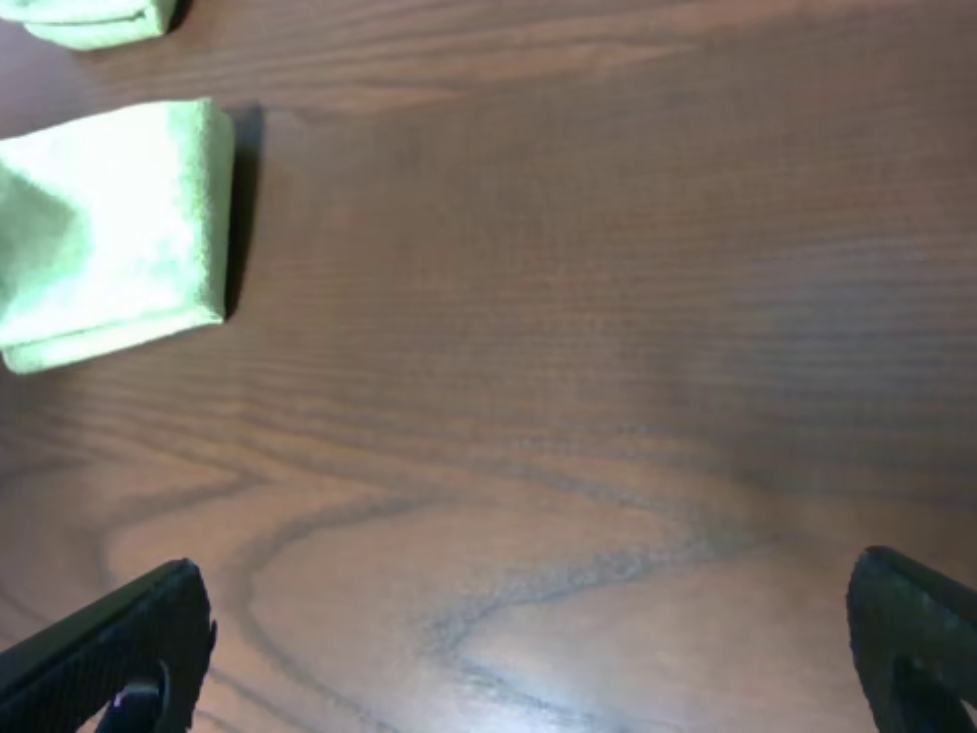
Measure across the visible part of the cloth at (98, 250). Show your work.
Real size ~ 11.6 cm
Edge pixels: (67, 122), (123, 348)
Apparent size = sqrt((123 - 67)**2 + (348 - 122)**2) = 233 px
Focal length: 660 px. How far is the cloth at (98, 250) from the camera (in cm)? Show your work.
Depth = focal length * real size / apparent size = 660 * 11.6 / 233 = 32.9 cm
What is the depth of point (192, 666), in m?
0.092
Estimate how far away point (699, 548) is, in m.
0.192
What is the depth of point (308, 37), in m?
0.360
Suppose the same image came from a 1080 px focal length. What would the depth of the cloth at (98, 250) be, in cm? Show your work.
Depth = focal length * real size / apparent size = 1080 * 11.6 / 233 = 53.8 cm
